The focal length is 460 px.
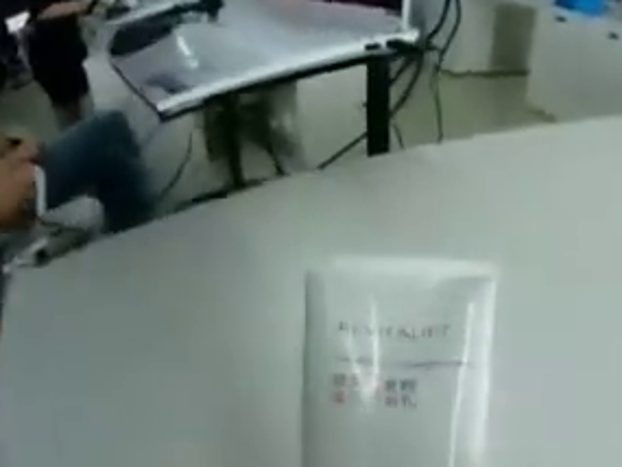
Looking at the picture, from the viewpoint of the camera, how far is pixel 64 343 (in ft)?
1.012

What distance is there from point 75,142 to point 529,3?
2676mm

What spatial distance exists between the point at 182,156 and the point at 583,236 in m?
1.635

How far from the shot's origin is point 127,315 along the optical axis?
328mm

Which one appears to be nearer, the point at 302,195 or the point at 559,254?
the point at 559,254

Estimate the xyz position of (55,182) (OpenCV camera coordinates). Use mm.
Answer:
(-797, -184, 1279)

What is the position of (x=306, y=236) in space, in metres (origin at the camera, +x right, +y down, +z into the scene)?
(-0.004, 0.003, 0.386)

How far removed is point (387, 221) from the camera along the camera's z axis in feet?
1.292

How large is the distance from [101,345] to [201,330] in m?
0.078

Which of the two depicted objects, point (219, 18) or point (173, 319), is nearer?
point (173, 319)

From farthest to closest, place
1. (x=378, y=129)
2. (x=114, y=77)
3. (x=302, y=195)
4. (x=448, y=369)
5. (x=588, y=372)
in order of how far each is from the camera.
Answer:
(x=114, y=77) → (x=378, y=129) → (x=302, y=195) → (x=588, y=372) → (x=448, y=369)

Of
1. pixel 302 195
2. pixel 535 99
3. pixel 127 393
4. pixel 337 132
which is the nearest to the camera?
pixel 127 393

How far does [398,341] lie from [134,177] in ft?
5.142

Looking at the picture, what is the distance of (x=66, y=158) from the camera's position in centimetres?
131.4

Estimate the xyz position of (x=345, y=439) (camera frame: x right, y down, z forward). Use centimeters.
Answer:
(0.8, 5.1, 10.6)

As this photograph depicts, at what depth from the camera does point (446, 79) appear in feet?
11.029

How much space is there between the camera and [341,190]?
1.469 feet

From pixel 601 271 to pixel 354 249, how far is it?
0.658 feet

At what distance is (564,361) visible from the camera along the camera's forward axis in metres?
0.247

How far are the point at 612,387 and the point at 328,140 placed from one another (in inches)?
72.94

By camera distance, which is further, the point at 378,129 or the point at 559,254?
the point at 378,129

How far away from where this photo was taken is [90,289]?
0.360 meters

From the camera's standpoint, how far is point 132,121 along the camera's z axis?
1.615 meters
